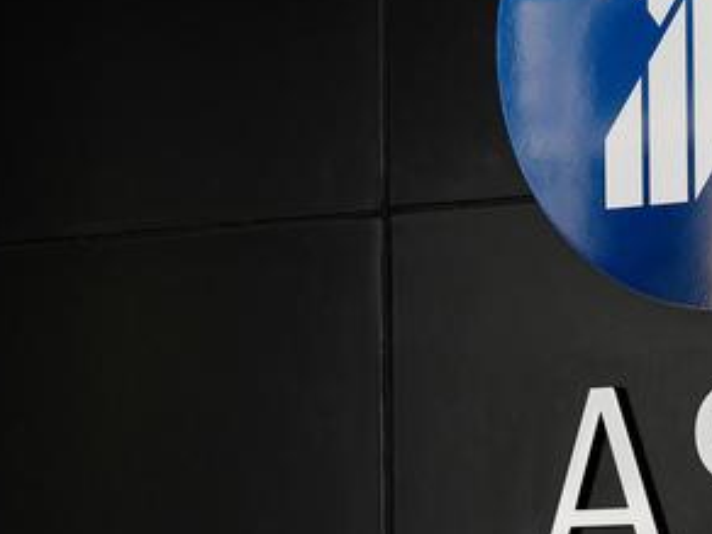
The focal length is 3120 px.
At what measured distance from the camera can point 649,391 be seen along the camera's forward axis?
3.84 m

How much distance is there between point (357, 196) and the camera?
13.5ft

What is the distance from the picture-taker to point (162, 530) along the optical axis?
4221 millimetres

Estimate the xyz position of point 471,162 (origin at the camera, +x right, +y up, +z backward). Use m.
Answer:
(0.15, 0.13, -4.01)

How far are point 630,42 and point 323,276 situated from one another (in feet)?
1.82

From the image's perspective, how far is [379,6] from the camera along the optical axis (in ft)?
13.5

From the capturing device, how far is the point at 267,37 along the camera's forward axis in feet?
13.8

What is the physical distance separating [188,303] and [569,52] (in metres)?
0.68

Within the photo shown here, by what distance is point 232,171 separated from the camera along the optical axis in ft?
13.8

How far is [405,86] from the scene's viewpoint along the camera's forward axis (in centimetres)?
409

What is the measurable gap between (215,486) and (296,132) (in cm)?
49

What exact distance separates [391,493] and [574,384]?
306mm

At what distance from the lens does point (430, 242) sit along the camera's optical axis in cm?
404

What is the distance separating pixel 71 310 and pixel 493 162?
69 centimetres

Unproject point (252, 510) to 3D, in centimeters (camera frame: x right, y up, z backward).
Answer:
(-14, -32, -415)

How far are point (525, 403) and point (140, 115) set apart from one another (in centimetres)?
73

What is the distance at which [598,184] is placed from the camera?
386 cm

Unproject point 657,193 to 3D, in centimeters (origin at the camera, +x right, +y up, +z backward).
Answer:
(37, 9, -381)
